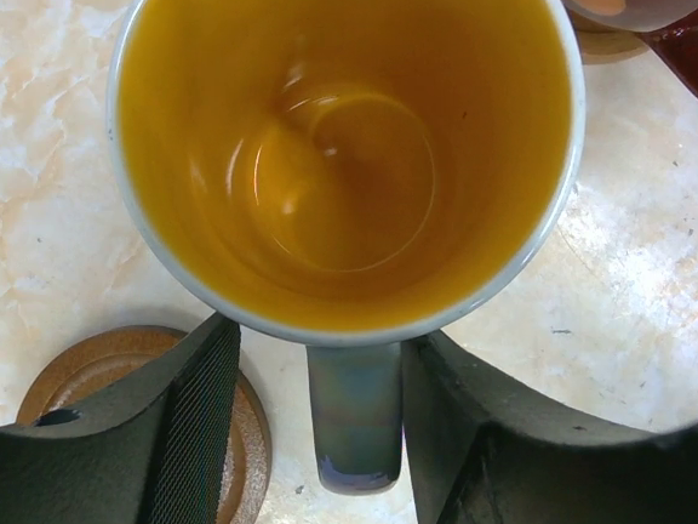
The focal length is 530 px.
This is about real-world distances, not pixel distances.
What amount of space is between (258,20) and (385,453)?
0.101m

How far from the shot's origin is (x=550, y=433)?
0.067 m

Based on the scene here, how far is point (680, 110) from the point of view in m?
0.222

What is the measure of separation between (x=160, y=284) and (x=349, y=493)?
13.8 cm

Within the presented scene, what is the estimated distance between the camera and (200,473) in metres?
0.094

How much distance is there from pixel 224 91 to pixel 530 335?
16.2 centimetres

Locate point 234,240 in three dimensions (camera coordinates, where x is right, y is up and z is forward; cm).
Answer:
(-2.9, 0.5, 12.8)

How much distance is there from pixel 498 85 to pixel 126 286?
0.176 meters

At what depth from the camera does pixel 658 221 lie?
8.79 inches

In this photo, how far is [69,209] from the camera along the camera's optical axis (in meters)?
0.221

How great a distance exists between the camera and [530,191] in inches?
3.95

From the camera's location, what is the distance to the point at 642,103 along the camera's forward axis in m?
0.222

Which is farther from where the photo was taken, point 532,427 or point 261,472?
point 261,472

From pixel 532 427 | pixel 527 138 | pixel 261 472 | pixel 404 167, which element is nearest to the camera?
pixel 532 427

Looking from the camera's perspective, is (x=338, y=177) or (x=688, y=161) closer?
(x=338, y=177)

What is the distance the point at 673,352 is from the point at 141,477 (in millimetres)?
228

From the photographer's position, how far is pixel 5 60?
21.9cm

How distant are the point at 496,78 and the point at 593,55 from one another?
13.3 cm

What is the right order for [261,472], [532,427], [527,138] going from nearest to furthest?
[532,427], [527,138], [261,472]

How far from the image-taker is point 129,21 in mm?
92

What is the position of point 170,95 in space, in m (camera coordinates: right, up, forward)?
(-0.038, 0.035, 0.108)

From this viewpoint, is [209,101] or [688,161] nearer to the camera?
[209,101]

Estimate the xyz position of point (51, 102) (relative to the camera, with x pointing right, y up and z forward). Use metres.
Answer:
(-0.131, 0.070, 0.220)
